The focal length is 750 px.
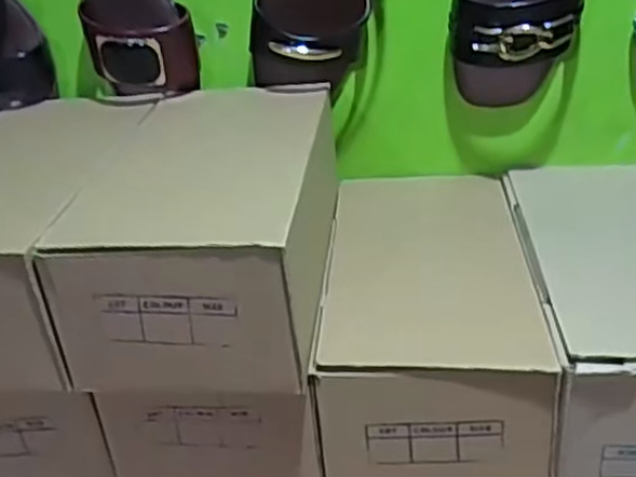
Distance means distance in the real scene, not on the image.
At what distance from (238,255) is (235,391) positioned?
4.00 inches

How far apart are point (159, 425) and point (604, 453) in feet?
0.882

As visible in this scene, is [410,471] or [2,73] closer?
[410,471]

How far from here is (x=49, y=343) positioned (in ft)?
1.390

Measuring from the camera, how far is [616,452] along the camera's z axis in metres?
0.447

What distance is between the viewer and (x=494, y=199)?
614mm

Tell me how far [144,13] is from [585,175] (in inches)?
15.36

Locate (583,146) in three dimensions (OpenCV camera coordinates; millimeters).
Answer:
(225, -78, 646)

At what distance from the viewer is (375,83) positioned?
2.071ft

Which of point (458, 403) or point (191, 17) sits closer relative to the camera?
point (458, 403)

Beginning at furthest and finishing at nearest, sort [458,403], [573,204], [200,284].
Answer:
[573,204] → [458,403] → [200,284]

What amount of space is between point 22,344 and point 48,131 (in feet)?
0.619

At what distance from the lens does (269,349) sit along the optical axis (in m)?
0.408

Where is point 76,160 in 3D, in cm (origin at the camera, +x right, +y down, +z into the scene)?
(-17.1, -5.5, 52.0)

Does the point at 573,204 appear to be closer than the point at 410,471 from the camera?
No

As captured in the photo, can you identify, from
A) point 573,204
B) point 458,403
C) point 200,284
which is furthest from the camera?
point 573,204

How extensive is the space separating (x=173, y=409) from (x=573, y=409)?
23.7 cm

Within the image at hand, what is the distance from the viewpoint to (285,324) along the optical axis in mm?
399

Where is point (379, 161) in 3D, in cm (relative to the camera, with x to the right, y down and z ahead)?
(5.4, -6.8, 66.4)

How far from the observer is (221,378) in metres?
0.432

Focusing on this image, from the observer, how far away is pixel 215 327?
1.330ft

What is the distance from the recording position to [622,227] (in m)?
0.574

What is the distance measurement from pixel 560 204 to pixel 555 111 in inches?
3.24
